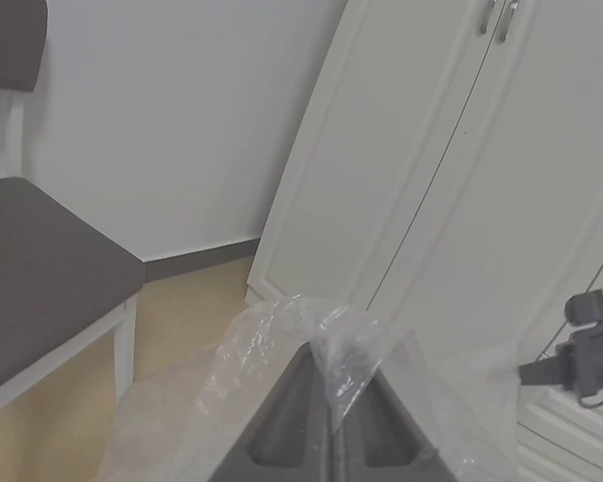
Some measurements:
Seen from the camera, point (148, 281) lies at a depth of 39.8 inches.
Looking through the camera, point (461, 103) is about 22.2 inches away.
Straight-line distance, point (501, 283) to point (530, 64): 18.0 inches.
Of point (530, 64) and point (338, 220), the one with the larger depth is point (338, 220).
In this image, the depth of point (501, 283) is roughly 23.0 inches.
Point (369, 216) appears at a camera distance of 29.6 inches.
The distance from point (338, 220) to point (131, 97) is 23.5 inches.
Going straight from point (369, 216) to point (461, 103) covers 13.3 inches.
